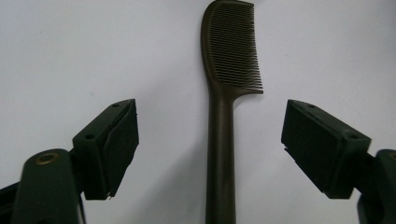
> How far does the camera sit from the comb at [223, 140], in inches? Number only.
5.6
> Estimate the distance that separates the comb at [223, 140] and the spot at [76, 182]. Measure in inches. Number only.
3.8
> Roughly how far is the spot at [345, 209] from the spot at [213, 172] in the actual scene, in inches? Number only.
4.1
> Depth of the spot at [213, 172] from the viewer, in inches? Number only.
5.3
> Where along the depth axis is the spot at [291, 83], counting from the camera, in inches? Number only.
7.1
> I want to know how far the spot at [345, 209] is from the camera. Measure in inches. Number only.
5.8
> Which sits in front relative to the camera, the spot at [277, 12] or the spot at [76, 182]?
spot at [76, 182]
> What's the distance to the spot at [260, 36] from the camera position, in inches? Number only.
7.7
